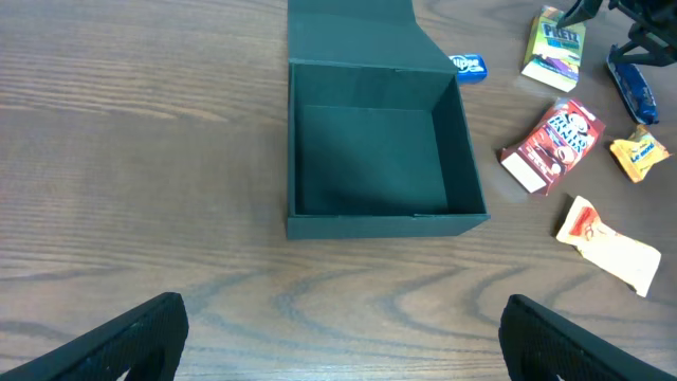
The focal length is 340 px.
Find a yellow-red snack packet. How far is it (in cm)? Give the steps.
Position in the image: (628, 258)
Endpoints: (567, 216), (653, 275)
Size in the image = √((653 − 567)² + (275 − 216)²) = 104 px
True size ≈ 12.2 cm
Distance from the camera = focal length × true size / size in the image = 340 × 12.2 / 104 = 39.9 cm
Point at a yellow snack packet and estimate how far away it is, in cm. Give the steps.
Position in the image: (638, 151)
Endpoints: (622, 165), (653, 137)
Size in the image = √((653 − 622)² + (165 − 137)²) = 42 px
True size ≈ 5.6 cm
Distance from the camera = focal length × true size / size in the image = 340 × 5.6 / 42 = 45.3 cm
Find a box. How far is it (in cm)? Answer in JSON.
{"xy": [384, 179], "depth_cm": 42.6}
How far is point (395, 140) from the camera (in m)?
0.450
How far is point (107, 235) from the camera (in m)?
0.356
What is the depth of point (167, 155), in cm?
39.9
